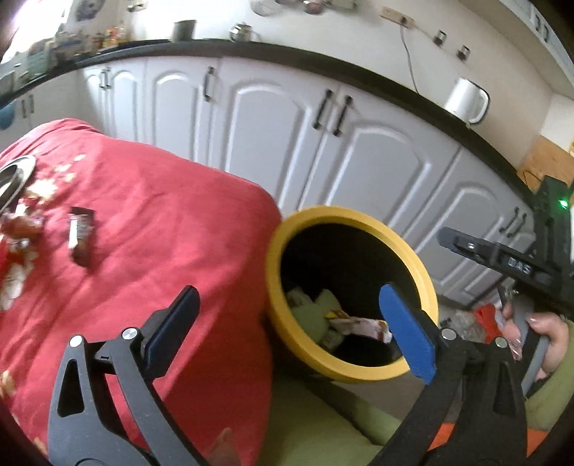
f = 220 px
What's nearer the camera in this picture, the point at 123,163 or the point at 377,137?
Options: the point at 377,137 | the point at 123,163
-> the point at 123,163
What's the distance to the point at 255,305 from the camera position?
Options: 0.191 metres | 0.043 metres | 0.090 metres | 0.405 metres
-> 0.191 metres
What's the camera's distance to the point at 165,210?
Options: 0.335 metres | 0.191 metres
-> 0.191 metres
Tell me the distance from the viewpoint to the point at 161,109.
Options: 0.713 metres | 0.435 metres | 1.168 metres | 0.265 metres
-> 0.713 metres
Please verify whether the lens is less than 2 metres from the point at 109,124.
Options: No | Yes
-> Yes
Give me the range from the camera to the point at 266,218.
Options: 0.477 metres | 0.892 metres | 1.666 metres | 0.255 metres
-> 0.255 metres
